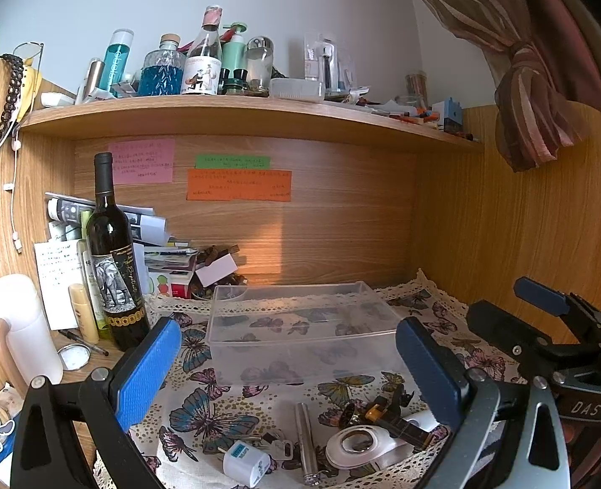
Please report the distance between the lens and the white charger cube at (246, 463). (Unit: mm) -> 147 millimetres.
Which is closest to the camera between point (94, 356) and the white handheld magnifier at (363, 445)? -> The white handheld magnifier at (363, 445).
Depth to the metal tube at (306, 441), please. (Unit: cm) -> 20 centimetres.
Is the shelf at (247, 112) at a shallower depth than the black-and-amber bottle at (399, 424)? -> No.
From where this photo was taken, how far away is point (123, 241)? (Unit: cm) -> 28 centimetres.
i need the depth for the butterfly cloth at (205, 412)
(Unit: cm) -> 23 centimetres.
